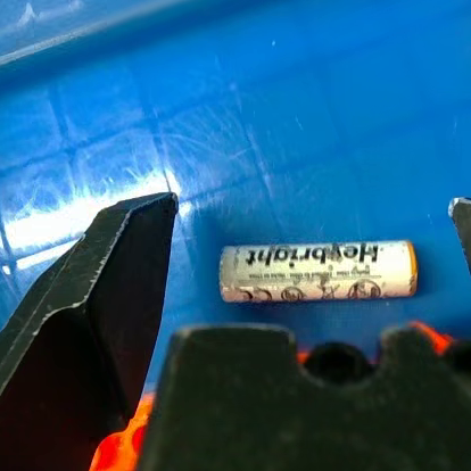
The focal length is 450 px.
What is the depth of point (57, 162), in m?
0.121
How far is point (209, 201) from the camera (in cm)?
11.8
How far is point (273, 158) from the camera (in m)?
0.119
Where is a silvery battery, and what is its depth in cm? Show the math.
Location: (317, 272)
Endpoints: (218, 275), (417, 268)
Apparent size = sqrt((417 - 218)**2 + (275 - 268)**2) = 199 px
Real size ~ 4.6 cm
Distance = focal length * real size / apparent size = 450 * 4.6 / 199 = 10.4 cm
